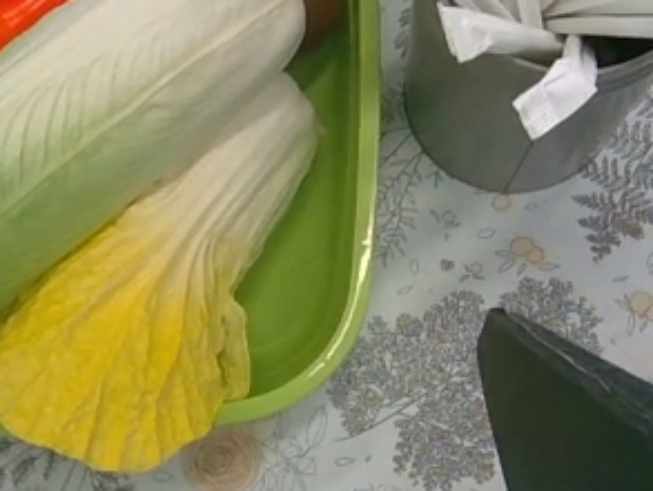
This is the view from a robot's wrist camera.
I want the one farther from the camera, the point at 277,260 or the point at 123,414.
A. the point at 123,414
B. the point at 277,260
-> B
Say whether the point at 313,351 is located less than 20in from the camera that shot this.
A. No
B. Yes
-> B
Range to the point at 83,378?
A. 12in
B. 6in
C. 3in
D. 1in
-> A
What is the distance between the camera and the point at 63,275?
A. 35in
B. 13in
C. 8in
D. 22in
-> B
how far away is the point at 63,275 from the point at 527,81
A. 3in
B. 7in
-> B
What's the distance from my viewpoint to the point at 527,81?
A. 23in
B. 6in
C. 12in
-> C
What's the depth to the point at 500,286?
A. 17in
B. 9in
C. 31in
-> A
